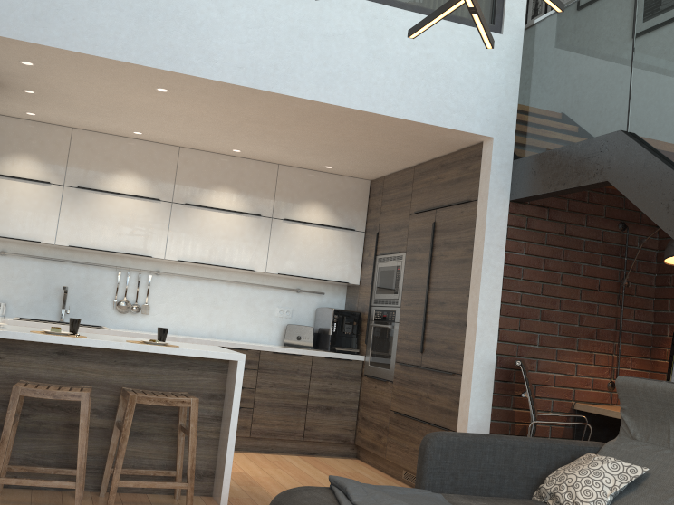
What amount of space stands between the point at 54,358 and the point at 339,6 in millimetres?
2679

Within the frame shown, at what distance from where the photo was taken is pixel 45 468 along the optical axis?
4240mm

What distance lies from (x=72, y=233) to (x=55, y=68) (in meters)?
1.88

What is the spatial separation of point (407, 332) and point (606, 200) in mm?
1717

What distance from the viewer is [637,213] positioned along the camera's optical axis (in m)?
5.60

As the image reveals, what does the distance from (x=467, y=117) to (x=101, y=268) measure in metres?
3.33

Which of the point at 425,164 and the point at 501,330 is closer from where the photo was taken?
the point at 501,330

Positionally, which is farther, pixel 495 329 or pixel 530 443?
pixel 495 329

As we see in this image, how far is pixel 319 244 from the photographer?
7.00 metres

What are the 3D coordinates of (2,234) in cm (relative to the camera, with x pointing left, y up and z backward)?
(257, 14, -612)

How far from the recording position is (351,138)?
5.71 meters

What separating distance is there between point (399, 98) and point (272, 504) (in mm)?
2765

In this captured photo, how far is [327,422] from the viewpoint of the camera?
6.66m

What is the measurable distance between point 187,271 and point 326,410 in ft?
5.49

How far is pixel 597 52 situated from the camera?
4.65 meters

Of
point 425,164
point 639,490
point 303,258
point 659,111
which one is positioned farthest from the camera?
point 303,258

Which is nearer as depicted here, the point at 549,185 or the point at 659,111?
the point at 659,111

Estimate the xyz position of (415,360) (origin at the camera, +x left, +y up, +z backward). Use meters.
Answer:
(-0.57, -0.79, -5.88)

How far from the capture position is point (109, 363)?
15.0 feet

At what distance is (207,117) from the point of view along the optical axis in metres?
5.52

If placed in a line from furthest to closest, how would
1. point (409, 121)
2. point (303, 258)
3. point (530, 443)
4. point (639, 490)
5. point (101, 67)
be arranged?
point (303, 258), point (409, 121), point (101, 67), point (530, 443), point (639, 490)

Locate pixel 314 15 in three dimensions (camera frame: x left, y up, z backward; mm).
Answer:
(135, 1443, -4854)

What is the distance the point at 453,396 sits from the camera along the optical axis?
5.29 m
